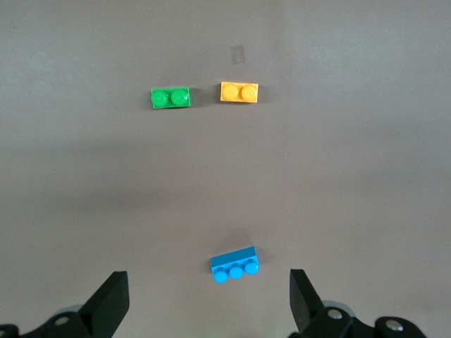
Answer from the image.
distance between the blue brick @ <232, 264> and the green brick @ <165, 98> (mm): 337
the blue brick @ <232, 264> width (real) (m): 0.06
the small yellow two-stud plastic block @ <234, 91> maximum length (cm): 6
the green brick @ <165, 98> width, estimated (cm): 3
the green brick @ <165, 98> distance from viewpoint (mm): 442
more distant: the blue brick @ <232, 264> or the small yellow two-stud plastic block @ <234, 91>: blue brick
